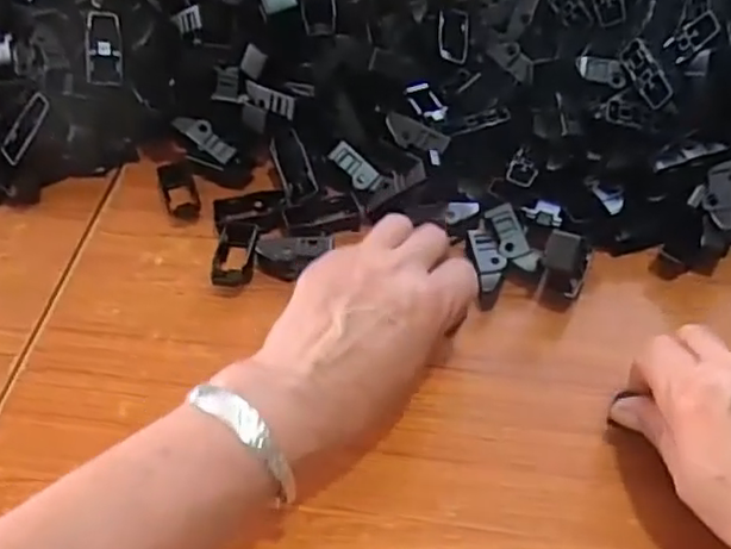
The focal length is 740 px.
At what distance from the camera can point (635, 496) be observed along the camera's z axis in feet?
1.239

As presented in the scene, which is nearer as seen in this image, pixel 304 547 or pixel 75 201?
pixel 304 547

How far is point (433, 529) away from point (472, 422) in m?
0.065

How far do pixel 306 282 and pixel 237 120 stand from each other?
0.194 metres

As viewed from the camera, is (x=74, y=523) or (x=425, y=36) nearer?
(x=74, y=523)

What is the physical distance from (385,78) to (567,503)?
302 millimetres

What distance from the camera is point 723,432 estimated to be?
12.39 inches

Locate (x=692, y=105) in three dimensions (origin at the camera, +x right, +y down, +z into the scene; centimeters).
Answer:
(20.5, -10.6, 46.3)

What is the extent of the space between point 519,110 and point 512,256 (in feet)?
0.385

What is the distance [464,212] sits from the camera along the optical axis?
47.9cm

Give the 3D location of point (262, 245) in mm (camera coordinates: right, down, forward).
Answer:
(-65, -18, 469)

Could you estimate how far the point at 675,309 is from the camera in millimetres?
452

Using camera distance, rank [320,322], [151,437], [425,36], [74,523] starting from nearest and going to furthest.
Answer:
[74,523] → [151,437] → [320,322] → [425,36]

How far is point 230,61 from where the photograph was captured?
51.7 centimetres

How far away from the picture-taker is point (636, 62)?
465mm

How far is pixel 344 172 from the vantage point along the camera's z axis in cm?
50.4

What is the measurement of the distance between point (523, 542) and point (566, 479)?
0.139 ft

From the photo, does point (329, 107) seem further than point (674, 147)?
Yes

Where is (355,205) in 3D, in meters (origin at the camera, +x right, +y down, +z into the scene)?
(-0.007, -0.046, 0.496)

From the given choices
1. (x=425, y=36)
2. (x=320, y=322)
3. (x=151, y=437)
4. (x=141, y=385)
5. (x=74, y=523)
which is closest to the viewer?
(x=74, y=523)

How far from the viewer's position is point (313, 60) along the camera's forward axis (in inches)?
19.69

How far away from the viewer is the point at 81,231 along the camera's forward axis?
1.662 ft

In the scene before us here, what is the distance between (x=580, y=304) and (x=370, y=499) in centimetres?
17.9
